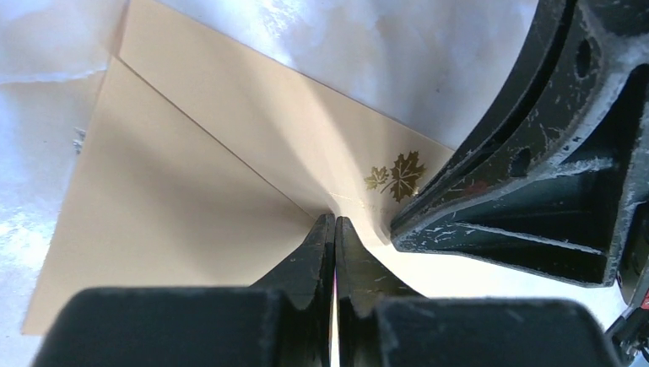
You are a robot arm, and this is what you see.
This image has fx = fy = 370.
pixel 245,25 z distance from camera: 11.2cm.
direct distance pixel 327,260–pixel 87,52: 8.5cm.
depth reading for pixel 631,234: 9.7cm.
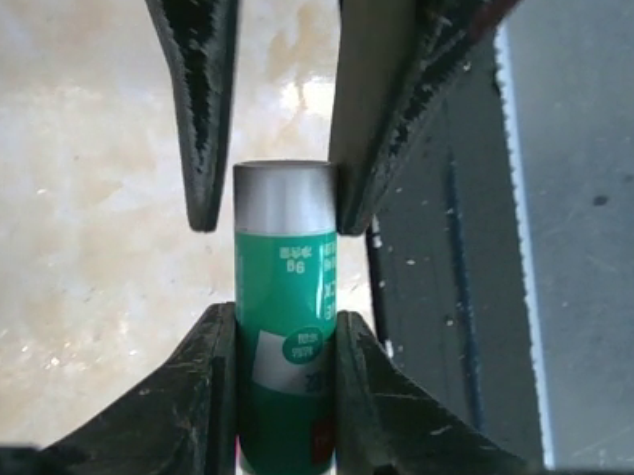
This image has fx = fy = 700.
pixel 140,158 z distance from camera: 29.1cm.
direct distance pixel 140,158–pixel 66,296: 6.6cm.
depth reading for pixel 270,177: 12.1cm.
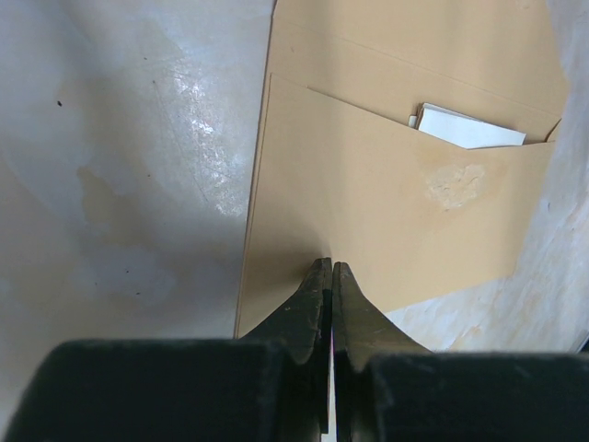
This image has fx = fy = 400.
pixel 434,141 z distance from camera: 17.1cm.
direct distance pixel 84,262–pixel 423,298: 16.5cm.
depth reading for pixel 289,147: 12.8cm.
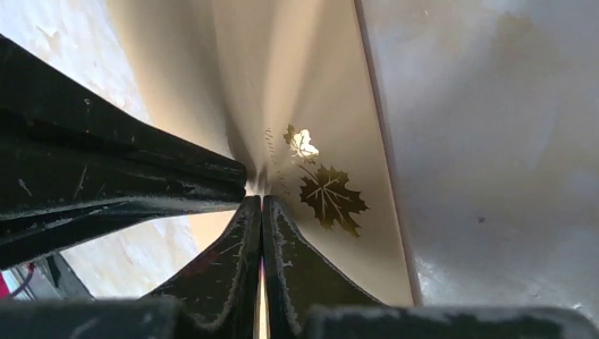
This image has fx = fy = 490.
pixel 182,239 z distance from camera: 22.7cm.
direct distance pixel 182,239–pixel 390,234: 13.2cm.
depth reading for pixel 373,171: 11.5cm.
